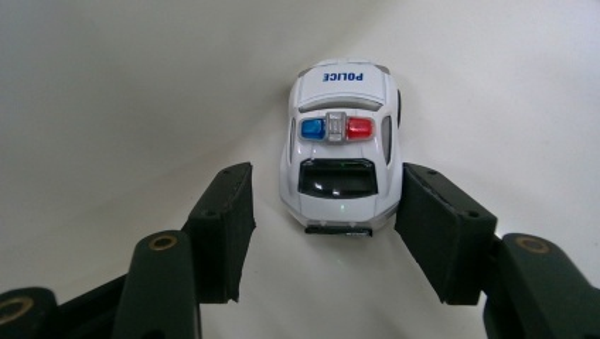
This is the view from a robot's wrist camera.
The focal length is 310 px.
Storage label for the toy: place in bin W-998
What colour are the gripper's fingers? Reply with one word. Black
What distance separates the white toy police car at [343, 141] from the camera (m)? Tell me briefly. Roughly 0.091 metres.
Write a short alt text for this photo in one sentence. A toy police car sits on a pale surface between the two dark fingers of a gripper.
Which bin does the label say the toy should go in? The label says it should go in bin W-998.
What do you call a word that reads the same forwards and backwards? A palindrome
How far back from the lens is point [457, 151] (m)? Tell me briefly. 0.122 metres from the camera.
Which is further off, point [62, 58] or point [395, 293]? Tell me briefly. Point [62, 58] is more distant.
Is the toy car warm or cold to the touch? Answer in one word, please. Unknown
